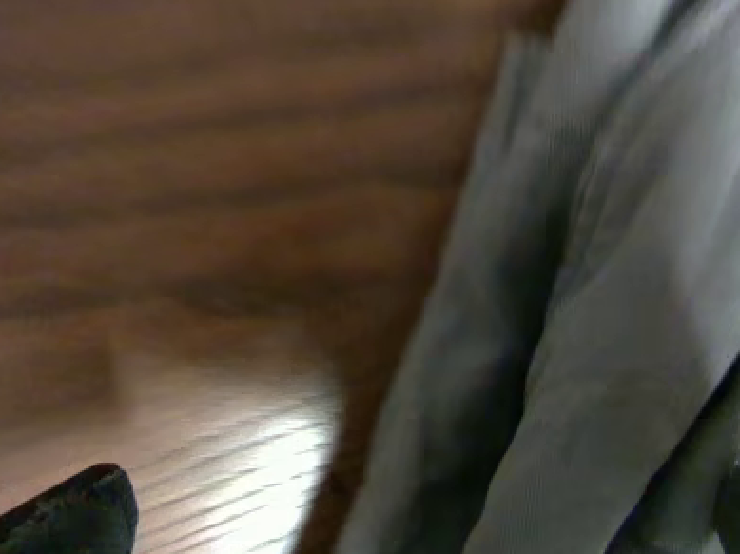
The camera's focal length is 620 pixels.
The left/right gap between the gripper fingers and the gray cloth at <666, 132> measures 4.8 centimeters to the right.
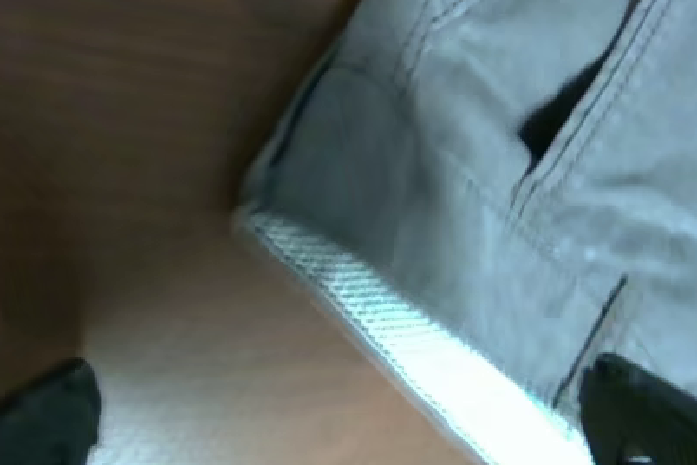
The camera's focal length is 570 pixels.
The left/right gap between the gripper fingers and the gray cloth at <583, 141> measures 6.5 centimeters to the right.
